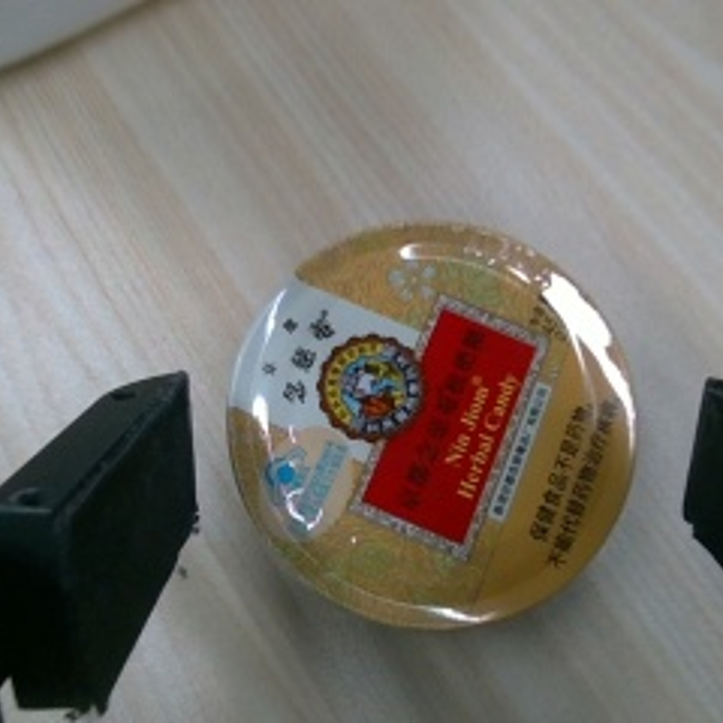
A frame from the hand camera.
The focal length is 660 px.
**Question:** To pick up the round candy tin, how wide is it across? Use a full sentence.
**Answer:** Side to side, the width of the round candy tin is about 0.068 m.

